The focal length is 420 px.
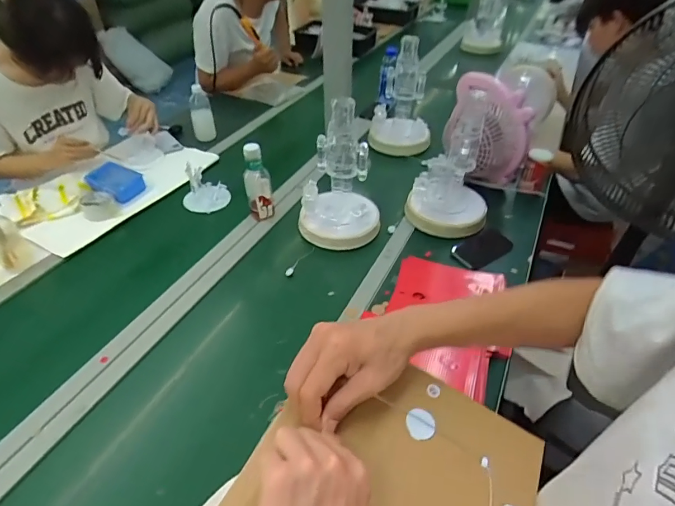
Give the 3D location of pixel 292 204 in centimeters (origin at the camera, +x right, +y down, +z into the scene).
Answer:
(-12.8, -13.9, 119.1)

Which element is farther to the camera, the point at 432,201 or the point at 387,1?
the point at 387,1

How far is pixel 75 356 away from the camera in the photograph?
1.06 m

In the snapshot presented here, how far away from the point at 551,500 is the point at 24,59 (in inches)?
57.34

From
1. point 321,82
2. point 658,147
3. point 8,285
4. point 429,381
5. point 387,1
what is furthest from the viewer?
point 387,1

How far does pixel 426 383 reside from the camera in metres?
0.41

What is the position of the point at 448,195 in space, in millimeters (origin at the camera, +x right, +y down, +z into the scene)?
(290, -151, 1096)

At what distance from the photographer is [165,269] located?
1.14 metres

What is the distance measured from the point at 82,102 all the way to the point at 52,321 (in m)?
0.81

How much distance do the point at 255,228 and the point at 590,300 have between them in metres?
0.89

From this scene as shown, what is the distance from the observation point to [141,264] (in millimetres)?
1108

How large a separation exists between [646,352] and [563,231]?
4.735 ft

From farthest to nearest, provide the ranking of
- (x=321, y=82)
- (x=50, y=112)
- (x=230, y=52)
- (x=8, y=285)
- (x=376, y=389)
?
(x=230, y=52)
(x=321, y=82)
(x=50, y=112)
(x=8, y=285)
(x=376, y=389)

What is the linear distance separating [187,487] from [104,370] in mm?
292

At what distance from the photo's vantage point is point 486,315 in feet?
1.29

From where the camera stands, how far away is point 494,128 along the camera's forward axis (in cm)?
105.7

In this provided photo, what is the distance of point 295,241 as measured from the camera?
121.7cm

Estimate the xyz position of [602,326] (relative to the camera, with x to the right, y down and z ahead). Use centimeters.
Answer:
(23.5, 6.5, 37.3)

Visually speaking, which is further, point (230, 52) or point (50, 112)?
point (230, 52)

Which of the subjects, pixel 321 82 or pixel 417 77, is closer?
pixel 417 77

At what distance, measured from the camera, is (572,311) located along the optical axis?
0.39 m

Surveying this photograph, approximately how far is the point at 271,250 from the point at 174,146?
592 mm

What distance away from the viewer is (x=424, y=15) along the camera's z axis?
8.205 feet
